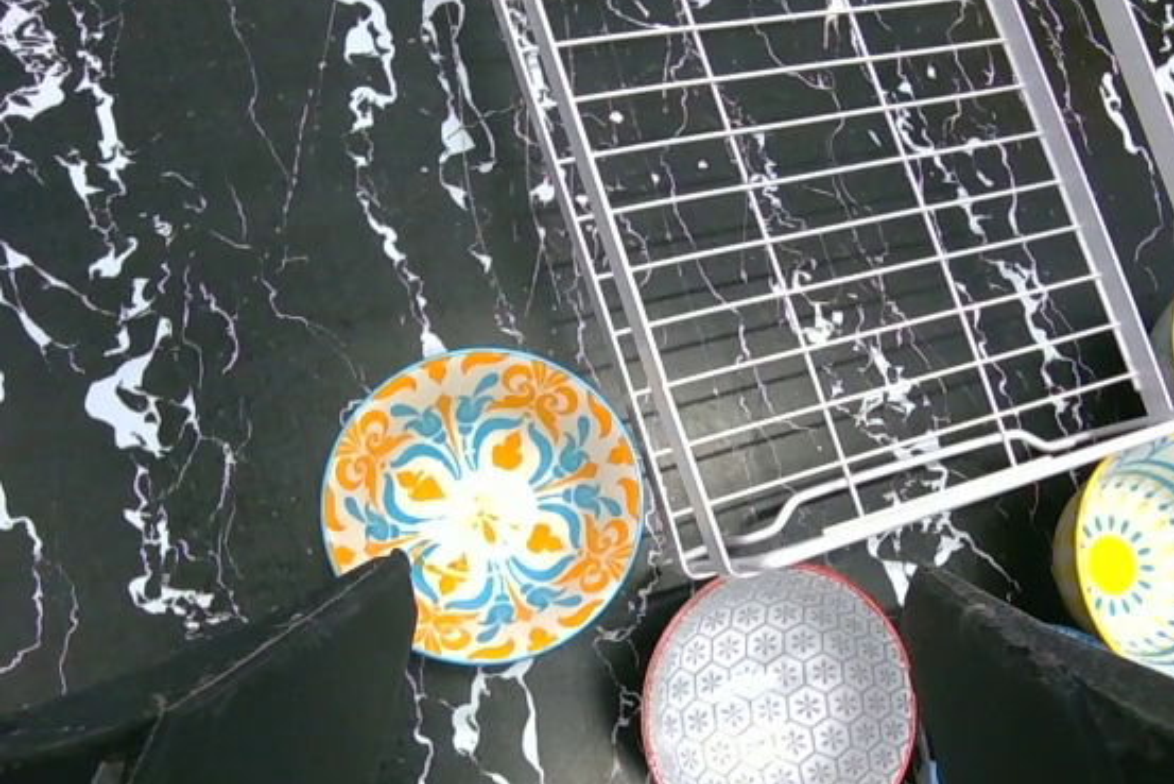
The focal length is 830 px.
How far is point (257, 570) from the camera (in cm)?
34.3
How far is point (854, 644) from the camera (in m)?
0.365
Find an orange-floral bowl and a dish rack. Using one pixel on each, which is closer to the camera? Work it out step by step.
Orange-floral bowl: pixel (482, 464), depth ≈ 36.2 cm
Dish rack: pixel (846, 260), depth ≈ 43.4 cm
Depths: 36.2 < 43.4
Answer: orange-floral bowl
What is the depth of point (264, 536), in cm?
34.5
